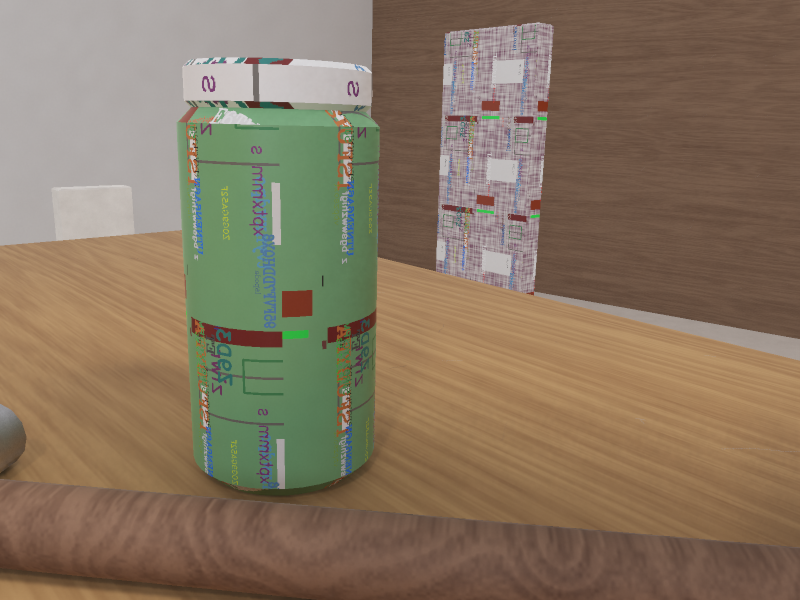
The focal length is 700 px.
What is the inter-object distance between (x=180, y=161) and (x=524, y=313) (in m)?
0.32

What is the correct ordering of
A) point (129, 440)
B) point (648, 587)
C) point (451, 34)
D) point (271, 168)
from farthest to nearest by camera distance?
point (451, 34) > point (129, 440) > point (271, 168) > point (648, 587)

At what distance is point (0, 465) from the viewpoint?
0.833 ft

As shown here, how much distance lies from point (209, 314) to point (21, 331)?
26.2 centimetres

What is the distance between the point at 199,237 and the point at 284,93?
5.5 cm

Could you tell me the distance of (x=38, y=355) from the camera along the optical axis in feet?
1.29

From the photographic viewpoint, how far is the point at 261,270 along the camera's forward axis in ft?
0.75

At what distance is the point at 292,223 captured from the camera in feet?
0.74

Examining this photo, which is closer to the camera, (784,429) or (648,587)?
(648,587)

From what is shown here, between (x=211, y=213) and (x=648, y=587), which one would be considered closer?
(x=648, y=587)

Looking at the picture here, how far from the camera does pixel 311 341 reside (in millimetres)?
237

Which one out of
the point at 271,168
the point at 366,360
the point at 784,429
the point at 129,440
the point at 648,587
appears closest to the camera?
the point at 648,587

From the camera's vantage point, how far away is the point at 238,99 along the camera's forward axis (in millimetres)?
218

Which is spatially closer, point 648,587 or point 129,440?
point 648,587

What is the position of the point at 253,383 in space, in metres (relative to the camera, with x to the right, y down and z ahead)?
(-0.050, 0.028, 0.238)

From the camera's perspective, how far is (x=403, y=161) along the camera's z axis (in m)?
3.70

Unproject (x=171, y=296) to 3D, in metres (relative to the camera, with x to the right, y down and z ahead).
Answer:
(-0.173, -0.003, 0.530)

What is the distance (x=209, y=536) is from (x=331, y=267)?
3.60 inches

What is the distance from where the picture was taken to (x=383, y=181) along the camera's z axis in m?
3.81

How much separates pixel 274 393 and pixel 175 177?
9.298 ft

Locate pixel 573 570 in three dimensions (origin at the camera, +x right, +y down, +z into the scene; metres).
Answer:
(0.045, 0.070, 0.182)

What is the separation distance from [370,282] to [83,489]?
4.45 inches

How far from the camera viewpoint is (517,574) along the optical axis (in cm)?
18.2
